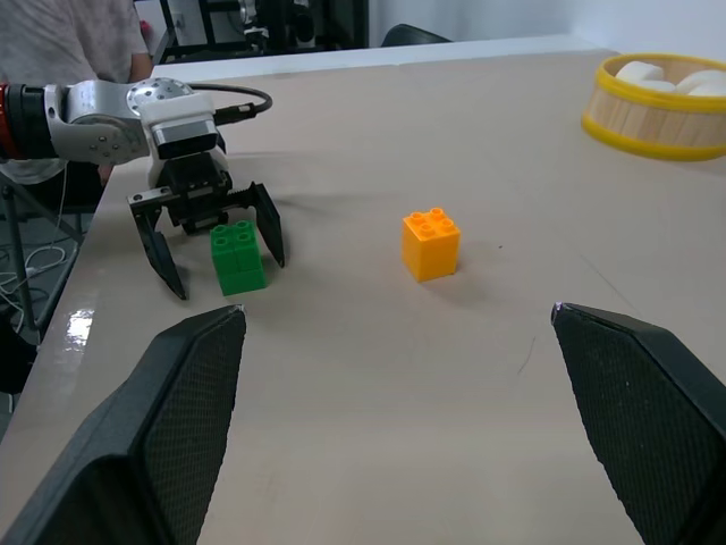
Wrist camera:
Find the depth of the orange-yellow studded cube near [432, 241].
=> Estimated at 30.9 cm.
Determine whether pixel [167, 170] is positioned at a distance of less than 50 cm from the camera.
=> Yes
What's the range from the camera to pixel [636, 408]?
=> The depth is 7.3 cm.
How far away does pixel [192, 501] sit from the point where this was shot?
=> Looks like 6.9 cm.
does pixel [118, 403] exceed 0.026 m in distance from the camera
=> Yes
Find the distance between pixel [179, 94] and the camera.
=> Approximately 32.0 cm.
